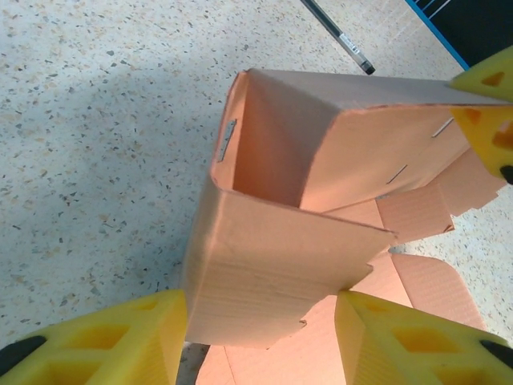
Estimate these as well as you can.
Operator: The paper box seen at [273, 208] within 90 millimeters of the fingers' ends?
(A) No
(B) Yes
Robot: B
